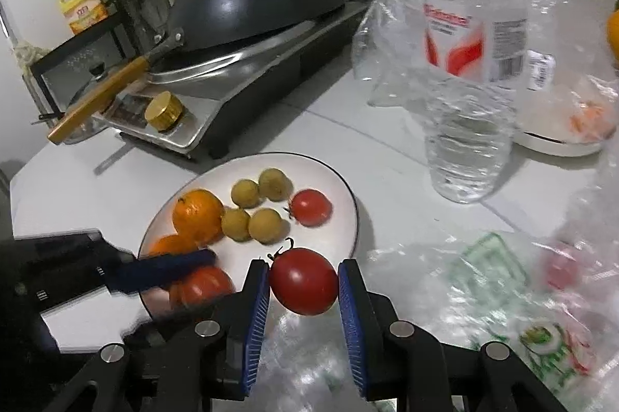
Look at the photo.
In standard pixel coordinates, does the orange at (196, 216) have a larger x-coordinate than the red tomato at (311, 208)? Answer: No.
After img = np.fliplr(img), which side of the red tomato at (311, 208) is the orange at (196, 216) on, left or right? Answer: Right.
